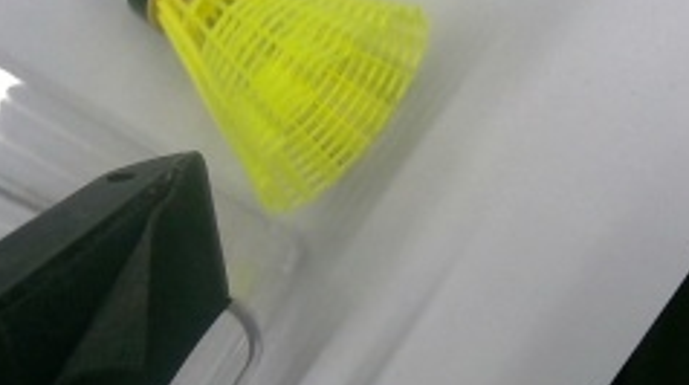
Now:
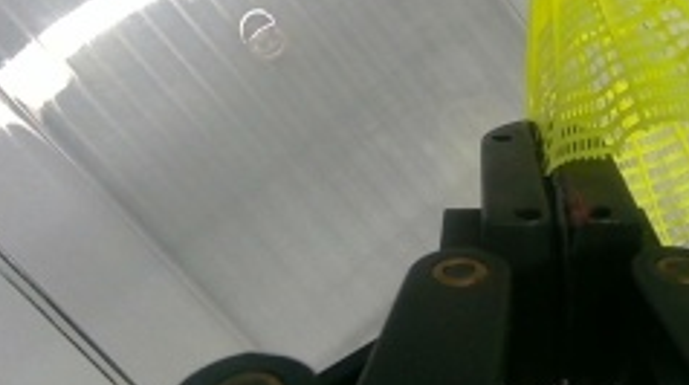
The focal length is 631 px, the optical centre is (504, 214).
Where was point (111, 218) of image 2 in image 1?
out of view
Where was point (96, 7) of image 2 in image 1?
out of view
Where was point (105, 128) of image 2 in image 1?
out of view
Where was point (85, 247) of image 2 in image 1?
out of view
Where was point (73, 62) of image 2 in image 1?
out of view
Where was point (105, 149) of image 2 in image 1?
out of view
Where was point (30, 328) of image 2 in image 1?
out of view
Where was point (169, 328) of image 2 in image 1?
out of view
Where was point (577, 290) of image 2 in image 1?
moved
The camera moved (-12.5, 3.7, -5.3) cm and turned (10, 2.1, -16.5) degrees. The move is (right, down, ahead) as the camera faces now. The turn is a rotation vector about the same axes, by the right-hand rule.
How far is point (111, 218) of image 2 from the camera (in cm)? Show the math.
Same point in image 1: out of view, so can't triangulate
Depth by eye: about 21.1 cm
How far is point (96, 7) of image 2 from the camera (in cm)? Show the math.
Same point in image 1: out of view, so can't triangulate
Depth by eye: about 20.6 cm
